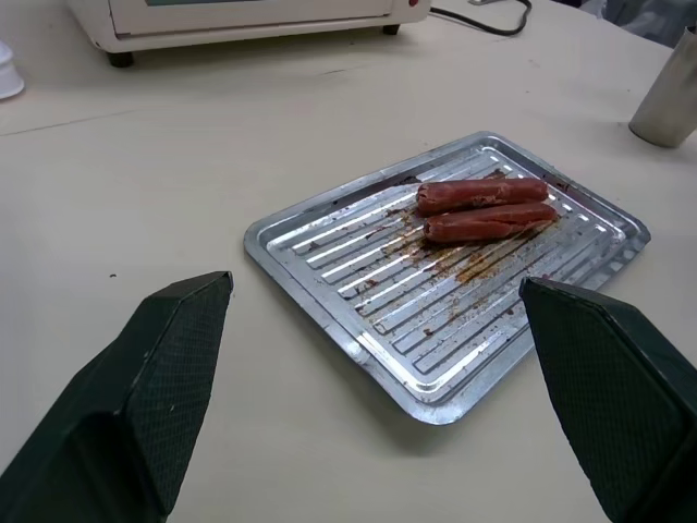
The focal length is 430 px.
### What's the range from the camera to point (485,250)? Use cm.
That's 26.5 centimeters.

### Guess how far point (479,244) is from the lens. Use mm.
Somewhere near 268 millimeters.

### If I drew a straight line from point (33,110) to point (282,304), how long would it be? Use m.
They're about 0.242 meters apart.

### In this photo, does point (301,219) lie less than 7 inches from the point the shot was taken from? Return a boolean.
False

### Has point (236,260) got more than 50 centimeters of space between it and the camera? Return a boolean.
False

